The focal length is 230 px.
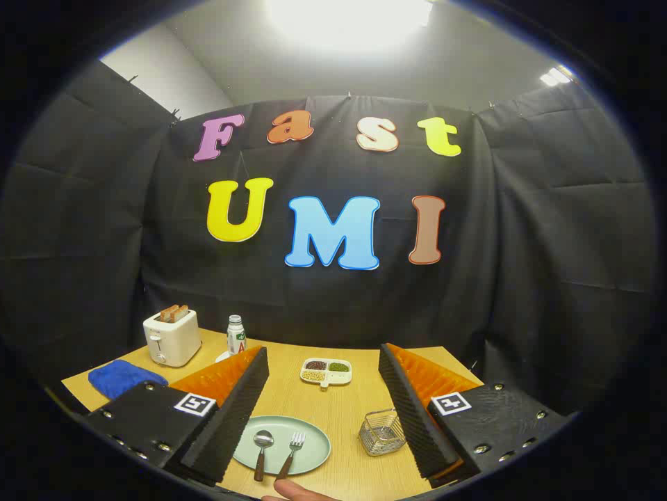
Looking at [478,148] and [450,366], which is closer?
[450,366]

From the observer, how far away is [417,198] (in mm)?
860

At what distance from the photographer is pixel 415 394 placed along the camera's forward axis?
2.98 inches

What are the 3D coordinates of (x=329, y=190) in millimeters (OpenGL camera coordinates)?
(-14, 277, -886)

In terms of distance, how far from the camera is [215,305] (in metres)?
0.886

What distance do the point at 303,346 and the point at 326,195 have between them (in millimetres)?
706

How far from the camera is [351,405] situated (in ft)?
1.481

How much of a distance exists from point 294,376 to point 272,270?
1.542 ft

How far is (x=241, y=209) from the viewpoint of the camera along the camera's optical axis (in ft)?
2.982

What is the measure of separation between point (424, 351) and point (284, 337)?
0.576m

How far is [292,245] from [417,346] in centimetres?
70.4

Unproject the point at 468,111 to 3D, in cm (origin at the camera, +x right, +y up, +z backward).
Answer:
(75.1, 87.9, -84.6)

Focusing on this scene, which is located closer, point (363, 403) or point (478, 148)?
point (363, 403)

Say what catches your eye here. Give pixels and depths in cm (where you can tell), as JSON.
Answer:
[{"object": "wire cutlery holder", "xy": [381, 433]}, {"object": "small bottle", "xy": [235, 334], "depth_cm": 59.2}, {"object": "pale green plate", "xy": [310, 433]}, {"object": "spoon", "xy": [262, 445]}, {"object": "blue cloth", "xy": [123, 378]}, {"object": "white toaster", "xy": [171, 337], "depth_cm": 49.4}]

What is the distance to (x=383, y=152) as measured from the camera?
88.4 centimetres

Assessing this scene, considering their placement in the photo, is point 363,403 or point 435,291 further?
point 435,291

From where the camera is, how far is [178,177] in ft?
3.128

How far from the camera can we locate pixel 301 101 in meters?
0.939
